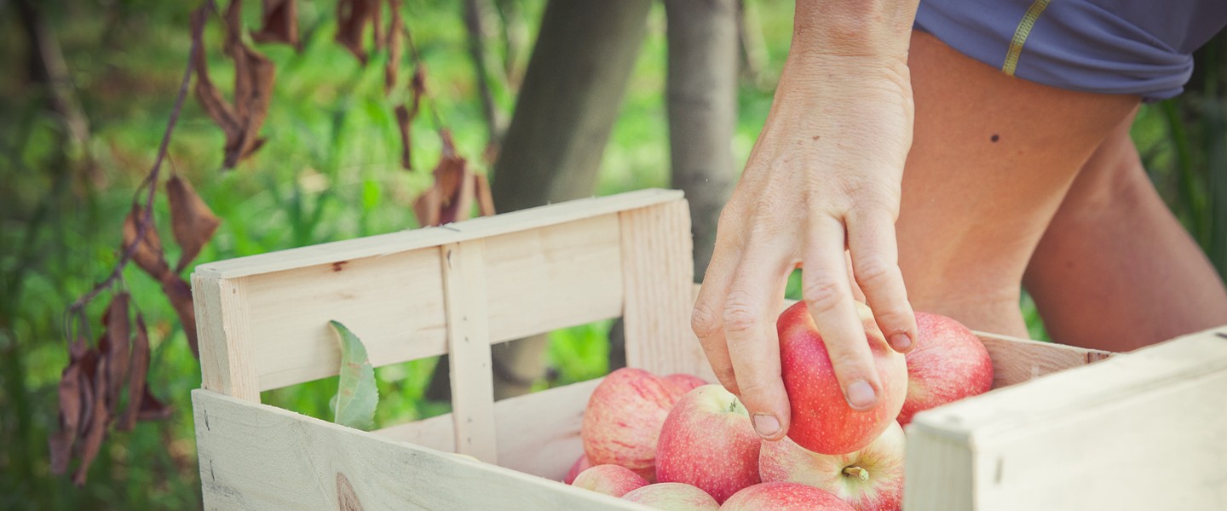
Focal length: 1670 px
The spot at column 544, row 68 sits 128.2 cm from the camera.
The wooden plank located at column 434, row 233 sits 100.9 cm from the camera.
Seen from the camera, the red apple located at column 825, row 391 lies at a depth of 79.2 cm.
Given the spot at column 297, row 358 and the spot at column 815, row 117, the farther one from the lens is the spot at column 297, row 358.
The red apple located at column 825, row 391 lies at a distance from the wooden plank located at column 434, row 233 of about 31.1 cm.
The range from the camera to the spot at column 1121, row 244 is 116.9 cm.
